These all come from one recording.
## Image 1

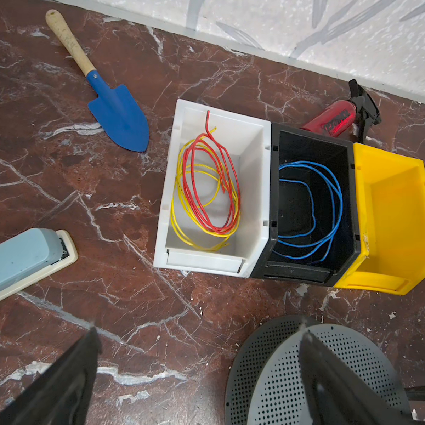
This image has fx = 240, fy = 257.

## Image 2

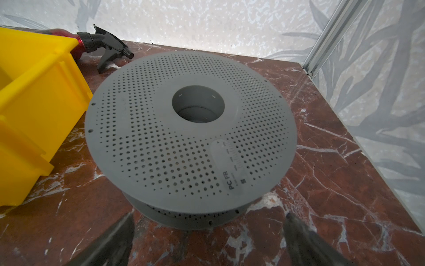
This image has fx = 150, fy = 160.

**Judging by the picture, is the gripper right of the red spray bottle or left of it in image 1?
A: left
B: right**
A

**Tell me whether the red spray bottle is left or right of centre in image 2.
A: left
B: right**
A

